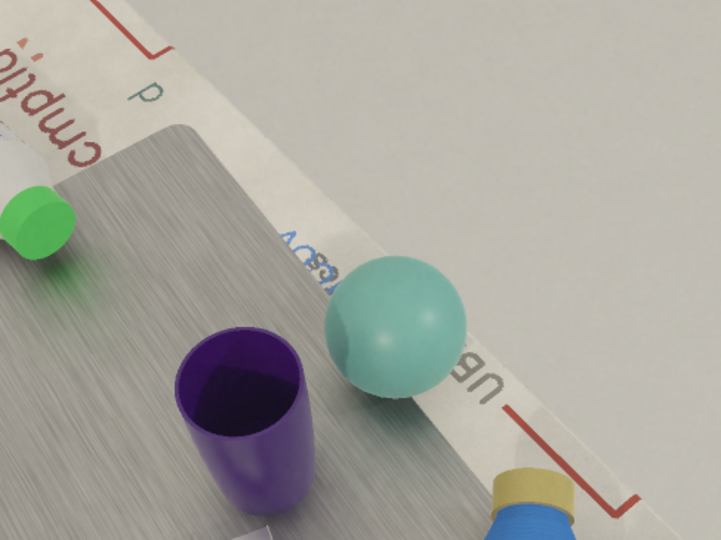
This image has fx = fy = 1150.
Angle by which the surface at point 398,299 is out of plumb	79°
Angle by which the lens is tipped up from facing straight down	35°
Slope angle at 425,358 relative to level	64°
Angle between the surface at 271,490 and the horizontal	87°
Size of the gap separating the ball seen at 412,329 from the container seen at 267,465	21 mm
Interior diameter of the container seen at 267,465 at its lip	42 mm
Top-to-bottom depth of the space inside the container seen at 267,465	65 mm
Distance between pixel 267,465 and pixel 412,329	74 mm
